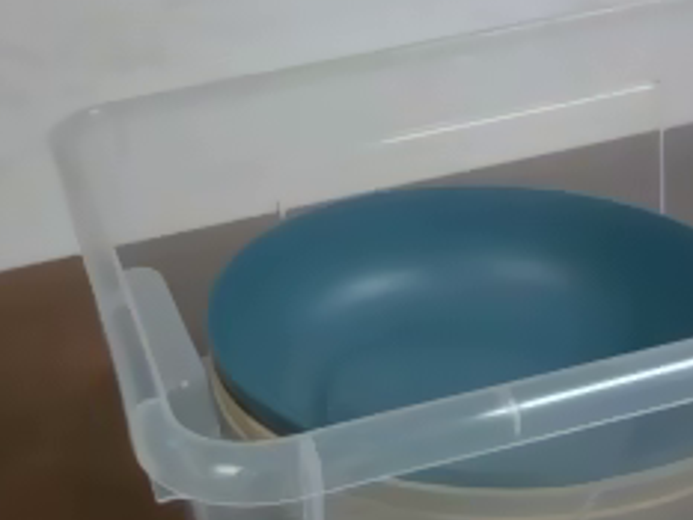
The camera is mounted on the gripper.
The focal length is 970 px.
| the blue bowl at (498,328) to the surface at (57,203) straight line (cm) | 30.4 |
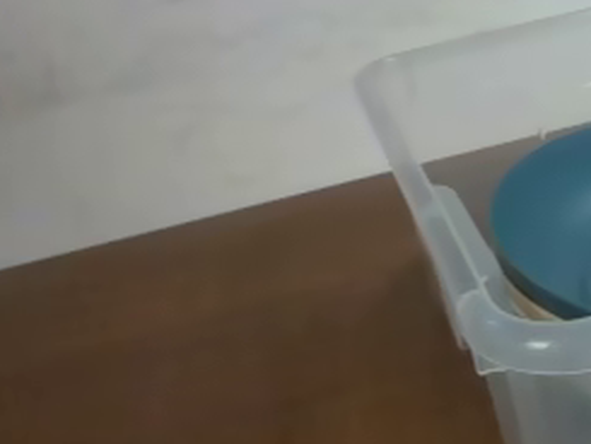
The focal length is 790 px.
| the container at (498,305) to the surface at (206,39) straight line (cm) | 43.6 |
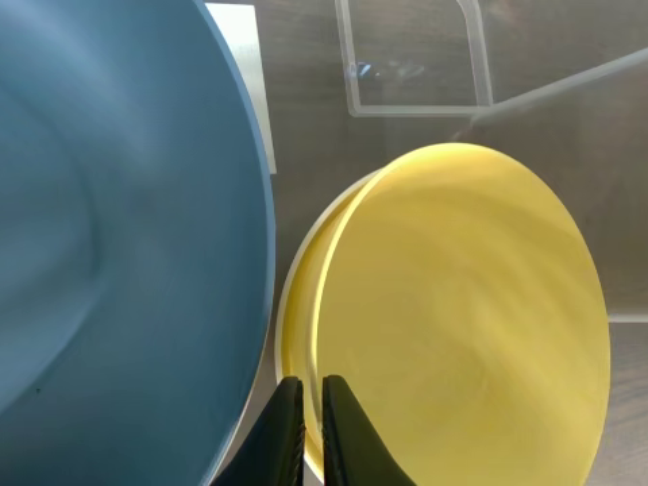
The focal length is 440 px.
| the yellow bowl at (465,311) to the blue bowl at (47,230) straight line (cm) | 14.1 |
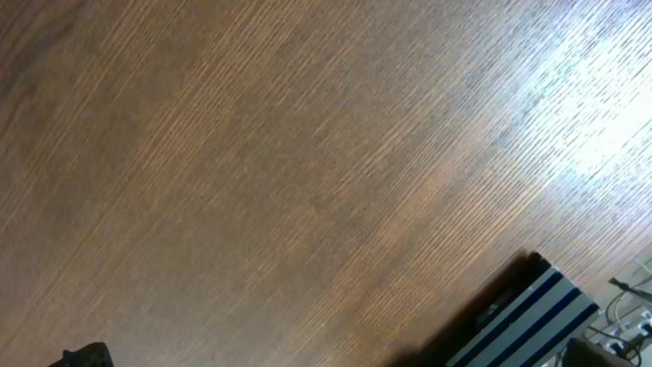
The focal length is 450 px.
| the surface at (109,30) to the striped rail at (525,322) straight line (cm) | 31.9 |
